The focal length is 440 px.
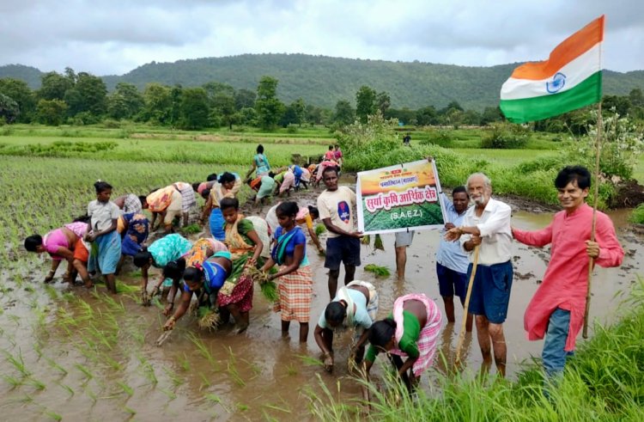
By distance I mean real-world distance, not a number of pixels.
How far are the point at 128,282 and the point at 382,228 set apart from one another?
151 inches

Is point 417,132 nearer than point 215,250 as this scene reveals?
No

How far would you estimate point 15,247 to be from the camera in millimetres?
7727

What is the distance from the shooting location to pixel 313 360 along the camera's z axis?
391 centimetres

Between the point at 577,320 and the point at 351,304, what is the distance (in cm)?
160

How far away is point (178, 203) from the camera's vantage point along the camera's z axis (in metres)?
8.38

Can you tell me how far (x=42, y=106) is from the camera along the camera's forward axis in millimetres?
56625

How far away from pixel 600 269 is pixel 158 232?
7.86m

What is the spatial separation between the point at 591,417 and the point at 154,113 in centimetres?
6909

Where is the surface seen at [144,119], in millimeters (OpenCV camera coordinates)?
(-26458, -13581, 66062)

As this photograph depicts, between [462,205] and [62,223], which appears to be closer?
[462,205]

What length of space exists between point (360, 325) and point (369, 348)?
25 centimetres

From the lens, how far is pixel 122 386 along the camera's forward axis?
3.79 metres

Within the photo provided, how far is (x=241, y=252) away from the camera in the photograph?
498 cm

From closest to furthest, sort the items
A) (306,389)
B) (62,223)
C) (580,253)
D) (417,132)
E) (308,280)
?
(580,253) < (306,389) < (308,280) < (62,223) < (417,132)

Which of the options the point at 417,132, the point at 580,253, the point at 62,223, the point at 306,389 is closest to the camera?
the point at 580,253

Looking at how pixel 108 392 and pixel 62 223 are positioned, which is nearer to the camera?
pixel 108 392

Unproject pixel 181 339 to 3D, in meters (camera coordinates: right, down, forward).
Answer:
(-1.50, 1.37, 4.73)

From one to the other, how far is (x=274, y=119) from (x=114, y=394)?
5717 cm

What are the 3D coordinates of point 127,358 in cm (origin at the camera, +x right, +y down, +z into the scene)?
(-189, 144, 431)

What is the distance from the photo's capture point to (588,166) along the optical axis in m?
12.2

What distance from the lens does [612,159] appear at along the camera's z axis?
12773 mm

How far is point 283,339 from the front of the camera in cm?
470
